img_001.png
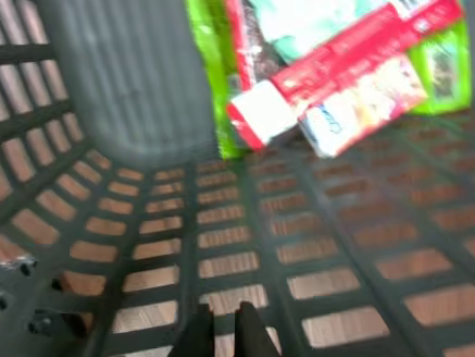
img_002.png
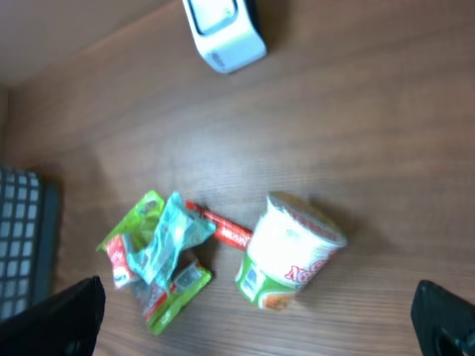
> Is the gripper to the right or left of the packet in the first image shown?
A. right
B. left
B. left
